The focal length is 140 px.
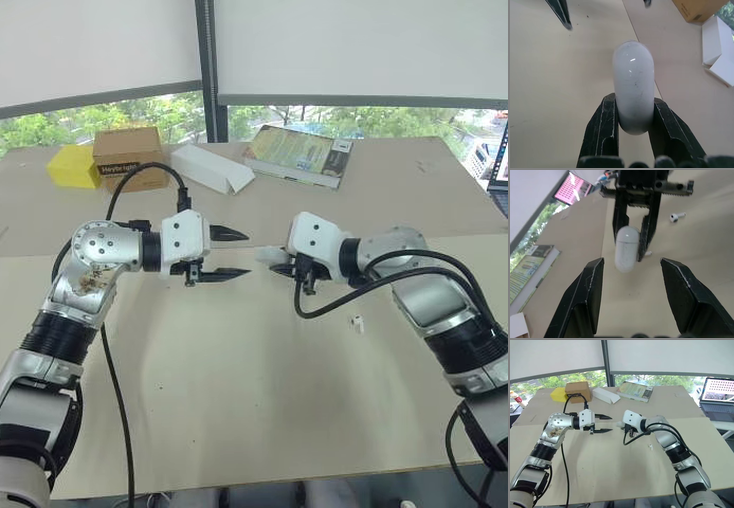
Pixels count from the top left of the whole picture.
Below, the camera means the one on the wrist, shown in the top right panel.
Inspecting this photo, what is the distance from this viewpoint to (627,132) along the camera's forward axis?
0.257 feet

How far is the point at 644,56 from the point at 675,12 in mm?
436

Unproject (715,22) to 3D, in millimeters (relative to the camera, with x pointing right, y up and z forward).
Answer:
(272, 179, 398)

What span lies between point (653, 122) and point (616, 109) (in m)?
0.022

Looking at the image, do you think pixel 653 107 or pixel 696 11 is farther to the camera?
pixel 696 11

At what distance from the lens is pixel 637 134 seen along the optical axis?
78 millimetres

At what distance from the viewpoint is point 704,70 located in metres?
0.348

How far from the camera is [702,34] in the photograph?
1.400 ft

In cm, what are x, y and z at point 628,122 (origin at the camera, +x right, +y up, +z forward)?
(0.3, -2.0, 7.2)

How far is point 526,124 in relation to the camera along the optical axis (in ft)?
0.469

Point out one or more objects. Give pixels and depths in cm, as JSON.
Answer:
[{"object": "white earbud case", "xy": [633, 80], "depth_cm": 6.7}]

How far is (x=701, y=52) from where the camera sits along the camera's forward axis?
1.272 ft

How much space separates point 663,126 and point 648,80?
2.3 cm

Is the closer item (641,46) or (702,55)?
(641,46)

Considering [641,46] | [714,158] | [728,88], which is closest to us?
[714,158]

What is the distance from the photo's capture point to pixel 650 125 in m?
0.076

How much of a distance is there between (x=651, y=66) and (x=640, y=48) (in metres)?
0.011

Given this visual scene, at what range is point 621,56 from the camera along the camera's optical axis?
0.070 metres
